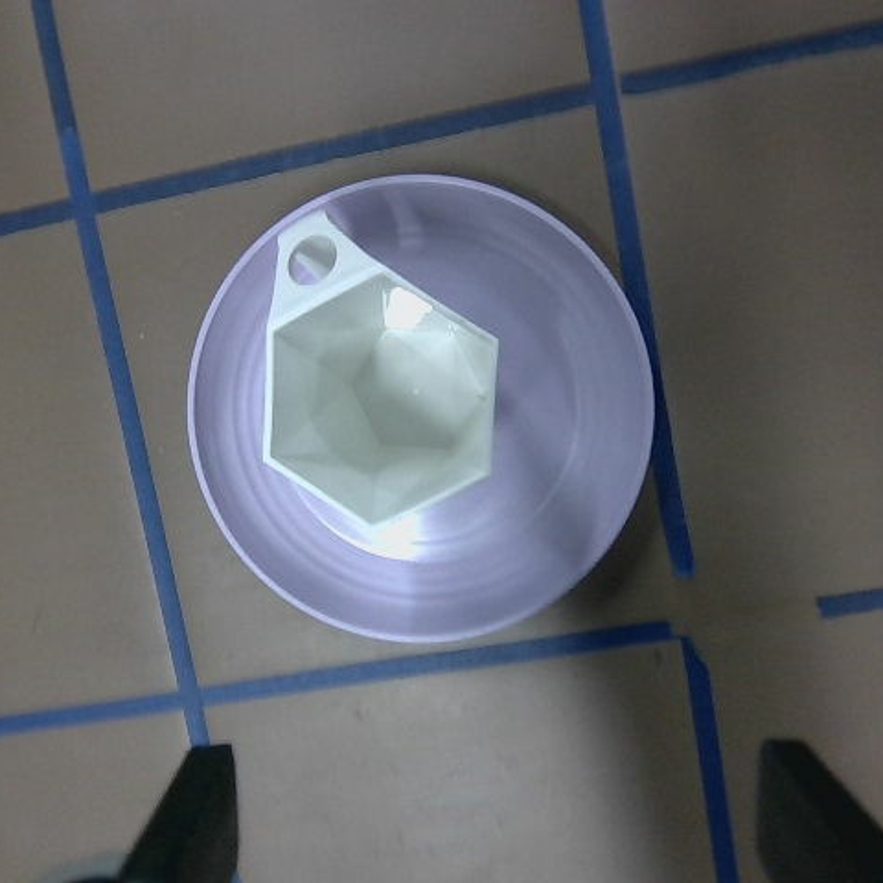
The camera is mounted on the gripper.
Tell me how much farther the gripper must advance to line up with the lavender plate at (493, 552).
22.5 cm
